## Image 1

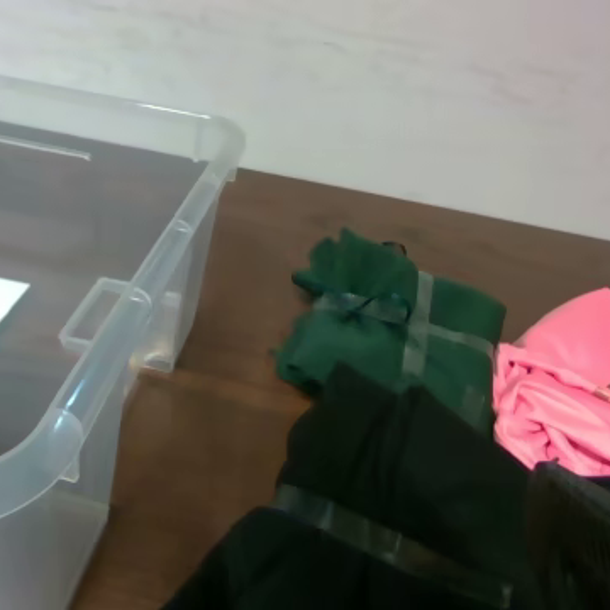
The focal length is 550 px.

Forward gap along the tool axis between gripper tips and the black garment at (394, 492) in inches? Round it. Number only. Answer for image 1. 4
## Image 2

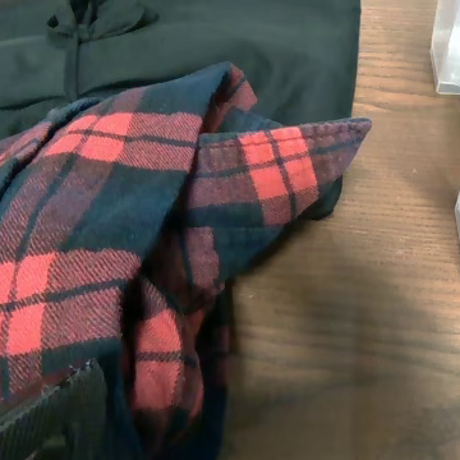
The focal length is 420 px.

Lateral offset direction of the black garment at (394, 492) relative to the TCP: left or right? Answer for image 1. right
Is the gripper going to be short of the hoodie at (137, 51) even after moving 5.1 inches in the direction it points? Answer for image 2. Yep
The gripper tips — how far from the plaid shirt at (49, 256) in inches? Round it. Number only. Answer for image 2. 3
